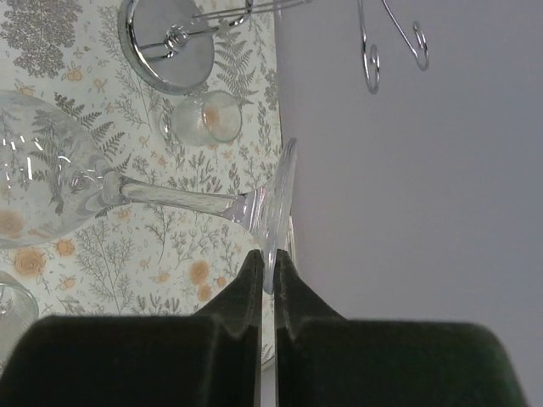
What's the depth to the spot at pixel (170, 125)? about 0.499 m
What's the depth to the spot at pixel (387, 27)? about 0.532 m
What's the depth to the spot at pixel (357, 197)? about 0.629 m
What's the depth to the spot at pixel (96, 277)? about 0.435 m
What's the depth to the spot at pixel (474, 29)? about 0.455 m
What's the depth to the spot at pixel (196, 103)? about 0.421 m
